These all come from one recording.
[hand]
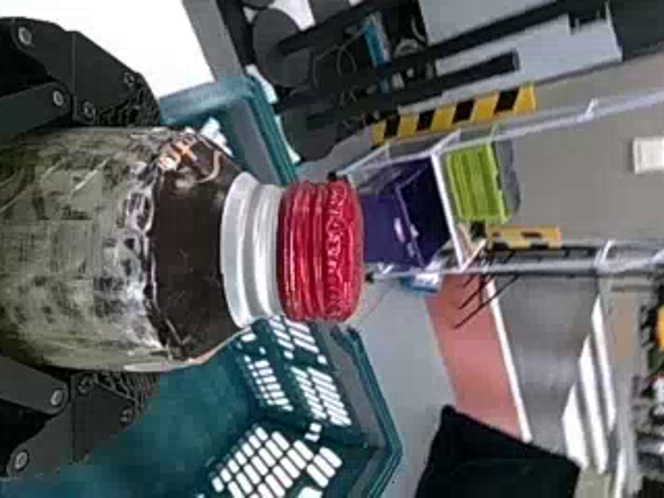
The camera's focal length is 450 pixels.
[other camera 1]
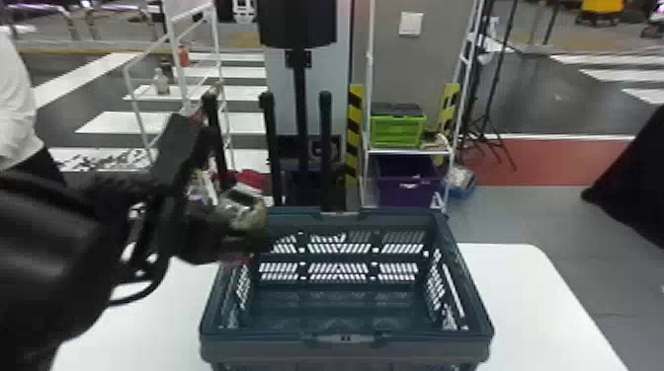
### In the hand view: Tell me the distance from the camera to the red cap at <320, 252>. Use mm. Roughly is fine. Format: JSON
{"value_mm": 128}

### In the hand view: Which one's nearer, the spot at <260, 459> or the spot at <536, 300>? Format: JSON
{"value": "spot at <260, 459>"}

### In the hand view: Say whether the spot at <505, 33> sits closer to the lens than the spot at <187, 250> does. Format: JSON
{"value": false}

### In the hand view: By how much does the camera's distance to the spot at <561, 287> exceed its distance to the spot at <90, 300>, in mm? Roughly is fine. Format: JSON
{"value_mm": 3476}

